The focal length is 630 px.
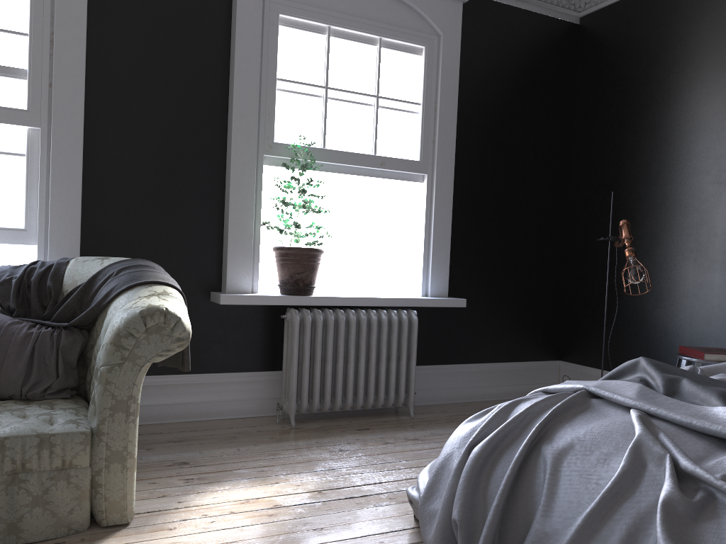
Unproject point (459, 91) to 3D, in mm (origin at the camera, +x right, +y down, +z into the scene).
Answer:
(814, -1623, 5287)

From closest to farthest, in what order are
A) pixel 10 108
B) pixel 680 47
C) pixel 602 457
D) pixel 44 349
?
pixel 602 457, pixel 44 349, pixel 10 108, pixel 680 47

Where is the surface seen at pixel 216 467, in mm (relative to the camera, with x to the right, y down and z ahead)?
(-808, 1013, 3471)

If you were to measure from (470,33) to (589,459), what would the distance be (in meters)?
4.20

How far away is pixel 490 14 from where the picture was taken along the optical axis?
5384 mm

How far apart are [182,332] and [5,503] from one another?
3.08 ft

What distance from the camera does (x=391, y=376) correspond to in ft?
15.5

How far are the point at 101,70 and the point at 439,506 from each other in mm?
3429

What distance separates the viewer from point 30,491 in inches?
98.7

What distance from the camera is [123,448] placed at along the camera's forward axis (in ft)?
8.72

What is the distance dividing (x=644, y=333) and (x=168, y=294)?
153 inches

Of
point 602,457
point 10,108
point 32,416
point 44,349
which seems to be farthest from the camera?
point 10,108

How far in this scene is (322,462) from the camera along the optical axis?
12.0ft

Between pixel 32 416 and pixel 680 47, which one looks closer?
pixel 32 416

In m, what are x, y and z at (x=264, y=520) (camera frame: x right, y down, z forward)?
(-0.44, 1.05, 2.80)

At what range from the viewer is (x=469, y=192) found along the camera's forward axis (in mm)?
5386

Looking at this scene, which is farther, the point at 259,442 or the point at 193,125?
the point at 193,125

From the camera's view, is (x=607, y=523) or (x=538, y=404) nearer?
(x=607, y=523)

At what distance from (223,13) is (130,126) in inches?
41.2

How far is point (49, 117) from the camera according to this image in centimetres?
387

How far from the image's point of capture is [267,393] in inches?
183

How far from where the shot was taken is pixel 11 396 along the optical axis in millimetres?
2936

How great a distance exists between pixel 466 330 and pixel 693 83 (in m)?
2.60
